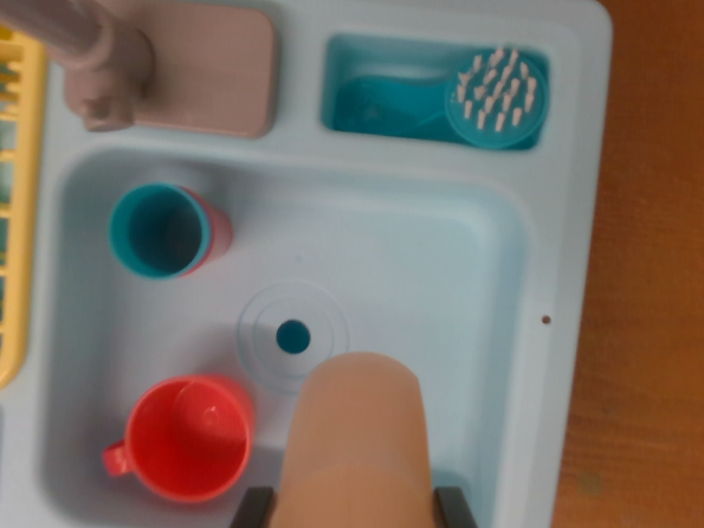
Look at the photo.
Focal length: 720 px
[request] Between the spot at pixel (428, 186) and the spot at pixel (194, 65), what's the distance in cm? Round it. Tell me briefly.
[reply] I get 11 cm.
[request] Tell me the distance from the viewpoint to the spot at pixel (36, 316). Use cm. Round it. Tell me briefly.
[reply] Close to 32 cm.
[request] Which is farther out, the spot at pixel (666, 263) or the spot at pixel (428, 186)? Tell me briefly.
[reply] The spot at pixel (666, 263), it's more distant.
